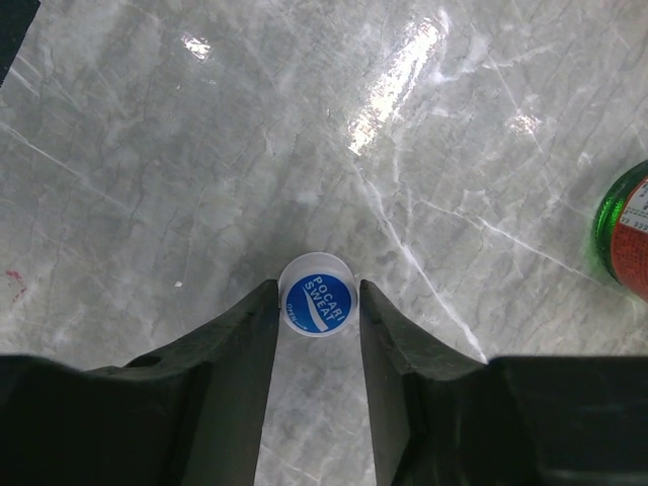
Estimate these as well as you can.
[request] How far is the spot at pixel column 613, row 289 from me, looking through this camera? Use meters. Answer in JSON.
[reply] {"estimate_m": 0.180}
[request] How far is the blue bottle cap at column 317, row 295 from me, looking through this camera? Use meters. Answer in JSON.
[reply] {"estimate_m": 0.143}
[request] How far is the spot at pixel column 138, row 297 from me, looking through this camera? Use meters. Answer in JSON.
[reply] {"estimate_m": 0.155}
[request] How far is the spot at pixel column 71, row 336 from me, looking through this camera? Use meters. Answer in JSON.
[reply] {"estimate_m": 0.157}
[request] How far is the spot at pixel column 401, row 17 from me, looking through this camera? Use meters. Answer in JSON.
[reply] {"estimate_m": 0.135}
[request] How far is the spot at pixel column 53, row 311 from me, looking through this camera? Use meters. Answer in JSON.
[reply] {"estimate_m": 0.153}
